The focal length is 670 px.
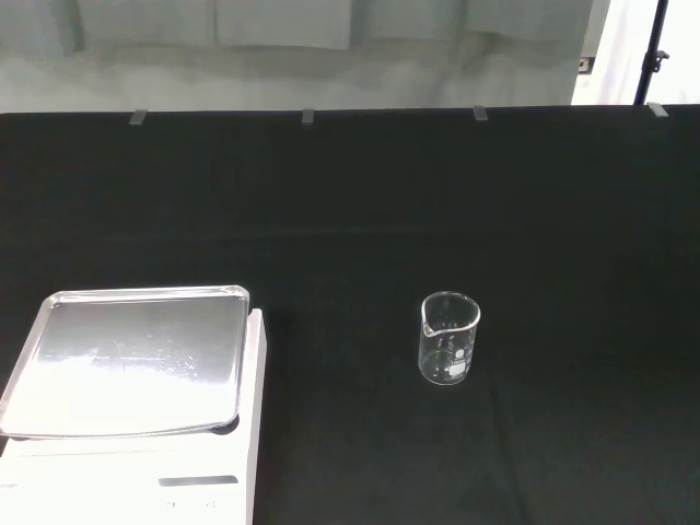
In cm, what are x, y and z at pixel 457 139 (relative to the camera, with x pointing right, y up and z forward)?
(15.4, 18.4, 98.7)

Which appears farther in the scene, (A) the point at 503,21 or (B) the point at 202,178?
(A) the point at 503,21

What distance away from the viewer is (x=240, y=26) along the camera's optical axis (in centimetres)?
107.7

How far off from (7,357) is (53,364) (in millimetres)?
141

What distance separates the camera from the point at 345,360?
0.655m

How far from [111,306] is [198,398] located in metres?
0.138

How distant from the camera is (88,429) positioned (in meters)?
0.501

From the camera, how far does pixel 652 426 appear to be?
60.1 cm

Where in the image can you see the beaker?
[447,338]

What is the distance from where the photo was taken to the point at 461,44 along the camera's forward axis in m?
1.112

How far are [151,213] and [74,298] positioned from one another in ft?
0.817

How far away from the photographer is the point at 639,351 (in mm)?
669

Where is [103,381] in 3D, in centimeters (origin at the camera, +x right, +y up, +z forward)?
(-19.9, -9.4, 53.6)

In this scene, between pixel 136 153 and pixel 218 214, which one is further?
pixel 136 153

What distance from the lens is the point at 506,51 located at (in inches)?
44.25

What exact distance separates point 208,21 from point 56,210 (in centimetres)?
41.8

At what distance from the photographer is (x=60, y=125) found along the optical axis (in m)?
1.004

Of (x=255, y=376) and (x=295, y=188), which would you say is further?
(x=295, y=188)
